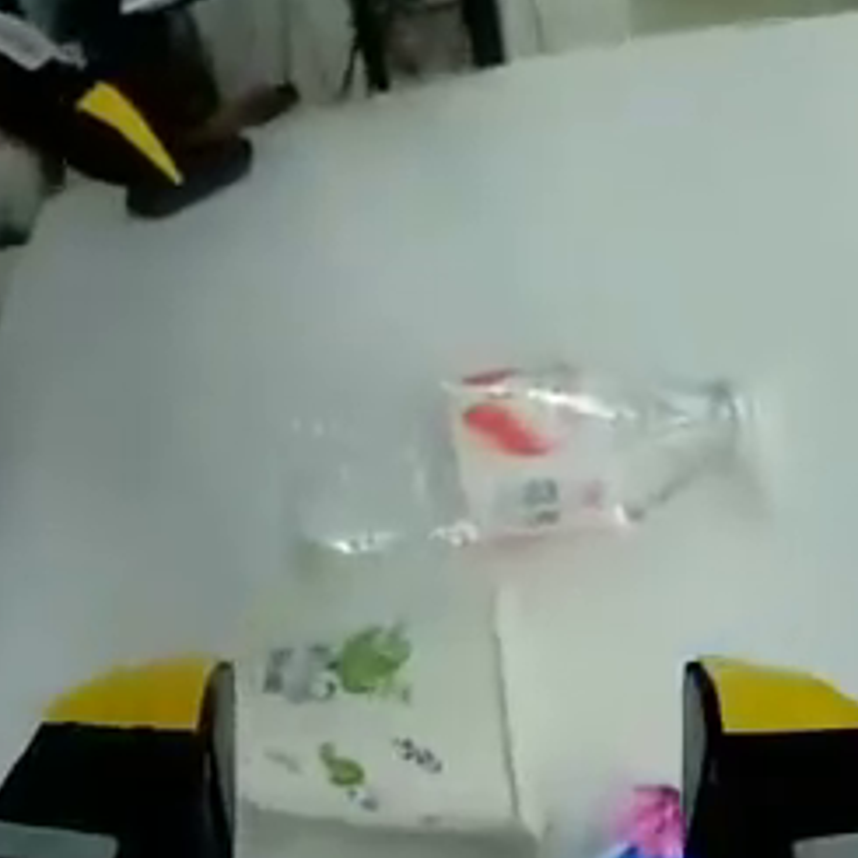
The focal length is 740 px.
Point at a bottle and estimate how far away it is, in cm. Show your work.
Position in the image: (527, 453)
Endpoints: (514, 368), (530, 535)
Size in the image = √((530 - 514)² + (535 - 368)²) = 168 px
True size ≈ 5.7 cm
Distance = focal length × true size / size in the image = 740 × 5.7 / 168 = 25.1 cm
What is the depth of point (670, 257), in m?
0.374
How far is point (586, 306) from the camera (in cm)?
35.7
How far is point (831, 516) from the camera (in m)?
0.246
